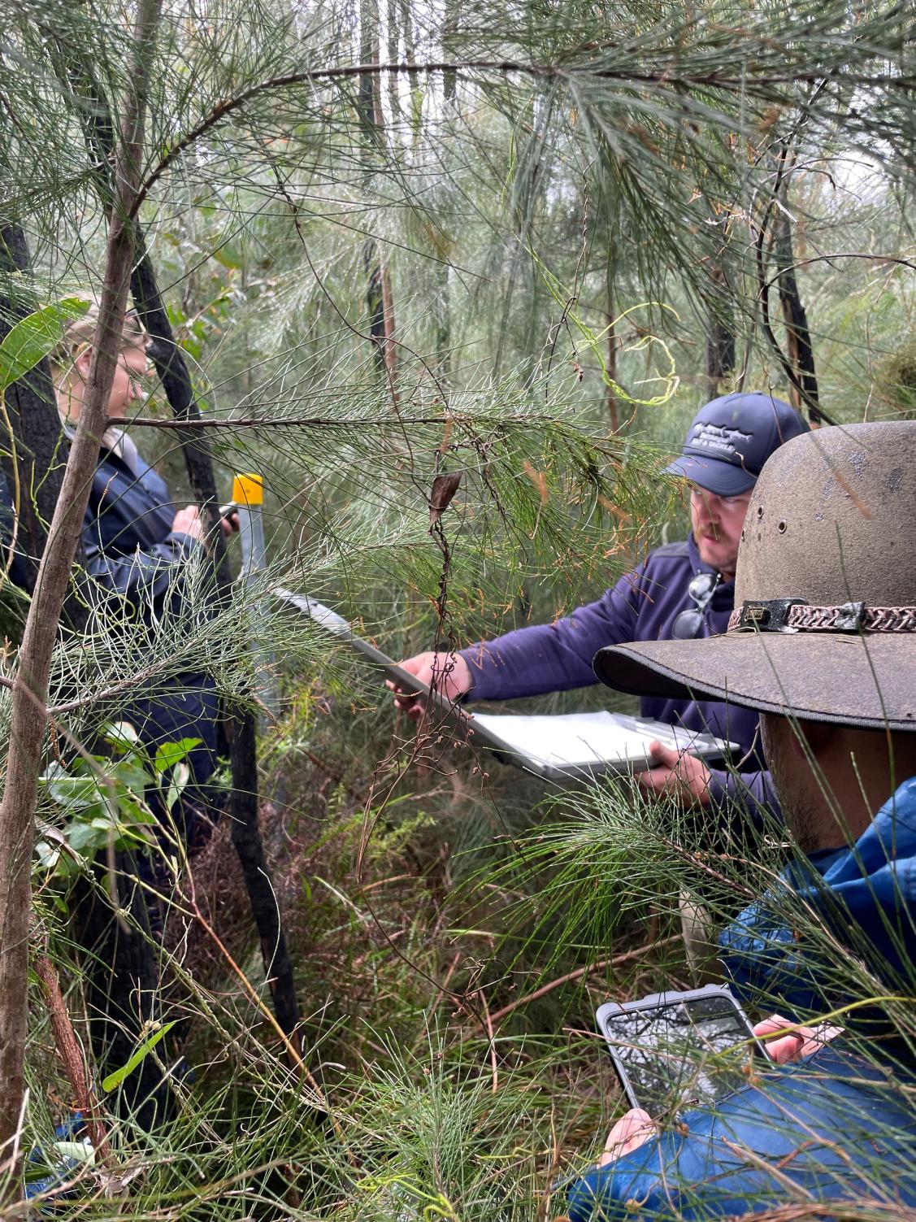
**Question:** please estimate depth for the metal survey stake
Roughly is fine.
**Answer:** roughly 2.7 m

**Question:** Can the hand, opened 0.074 m, get around the metal survey stake? Return a boolean.
**Answer:** true

